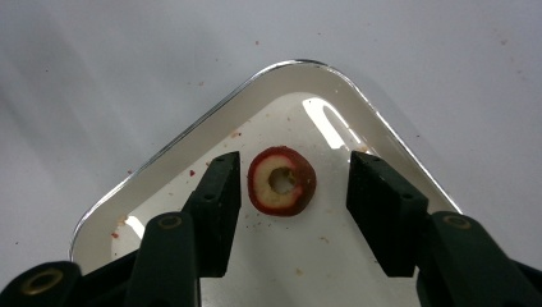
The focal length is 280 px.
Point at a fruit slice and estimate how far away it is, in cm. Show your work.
Pixel: (281, 170)
Edge pixels: (282, 146), (282, 215)
Apparent span = 215 − 146 = 69 px
True span ≈ 2.8 cm
Distance from the camera = focal length × true span / apparent span = 280 × 2.8 / 69 = 11.4 cm
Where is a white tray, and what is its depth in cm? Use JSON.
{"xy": [303, 264], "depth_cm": 12.3}
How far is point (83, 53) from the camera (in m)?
0.152
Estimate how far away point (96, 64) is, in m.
0.150
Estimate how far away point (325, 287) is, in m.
0.121
